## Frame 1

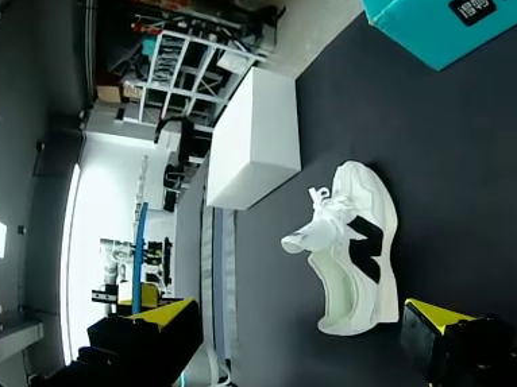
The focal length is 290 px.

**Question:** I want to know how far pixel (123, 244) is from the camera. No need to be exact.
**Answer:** Around 5 ft

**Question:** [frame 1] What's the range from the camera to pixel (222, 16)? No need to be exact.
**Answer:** Around 10 ft

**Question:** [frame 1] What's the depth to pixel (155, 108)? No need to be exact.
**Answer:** Around 15 ft

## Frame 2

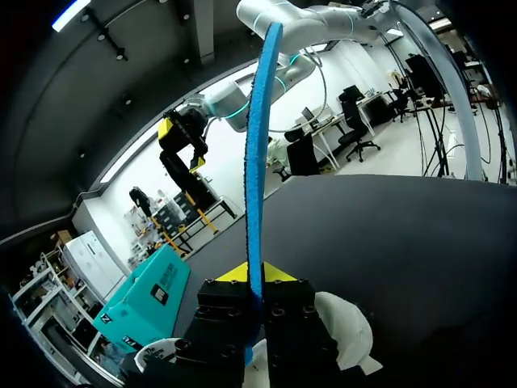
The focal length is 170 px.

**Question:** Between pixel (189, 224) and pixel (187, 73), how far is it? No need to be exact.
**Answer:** Around 9 ft

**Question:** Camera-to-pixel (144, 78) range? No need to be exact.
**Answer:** Around 6 ft

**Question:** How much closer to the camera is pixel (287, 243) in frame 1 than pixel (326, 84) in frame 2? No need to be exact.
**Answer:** 9 ft

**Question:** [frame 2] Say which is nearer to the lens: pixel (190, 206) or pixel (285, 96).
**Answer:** Pixel (190, 206)

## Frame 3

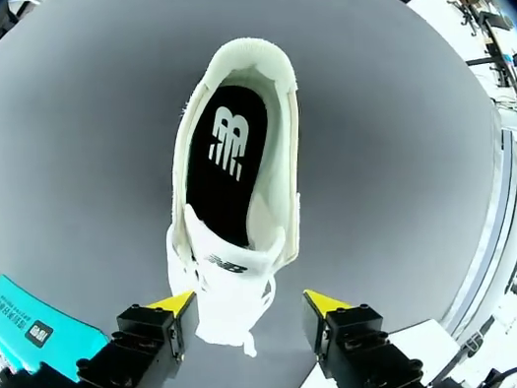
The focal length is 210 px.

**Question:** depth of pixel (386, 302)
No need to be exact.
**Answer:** Around 1 ft

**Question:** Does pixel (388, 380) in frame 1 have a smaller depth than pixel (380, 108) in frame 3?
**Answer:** No

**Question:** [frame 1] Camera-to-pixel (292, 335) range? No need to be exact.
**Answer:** Around 2 ft

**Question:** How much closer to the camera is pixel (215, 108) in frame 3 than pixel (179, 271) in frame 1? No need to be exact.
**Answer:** 7 ft

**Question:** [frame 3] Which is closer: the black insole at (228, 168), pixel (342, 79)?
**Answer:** The black insole at (228, 168)

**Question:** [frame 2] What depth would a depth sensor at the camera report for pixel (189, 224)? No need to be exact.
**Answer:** Around 8 ft

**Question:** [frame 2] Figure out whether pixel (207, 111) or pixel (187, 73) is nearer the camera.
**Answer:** Pixel (207, 111)

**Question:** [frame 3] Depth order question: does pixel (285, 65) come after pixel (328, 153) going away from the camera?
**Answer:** No

